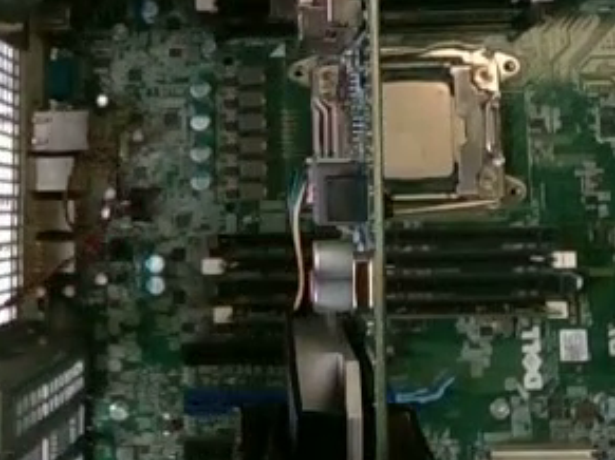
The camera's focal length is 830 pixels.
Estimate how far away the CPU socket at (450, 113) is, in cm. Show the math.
Real span ≈ 7.0 cm
Edges: (447, 46), (454, 202)
Span in the image = √((454 - 447)² + (202 - 46)²) = 156 px
Depth = focal length × real span / span in the image = 830 × 7.0 / 156 = 37.2 cm
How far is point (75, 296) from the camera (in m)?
0.373
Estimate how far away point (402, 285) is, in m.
0.362
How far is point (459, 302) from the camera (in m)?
0.357
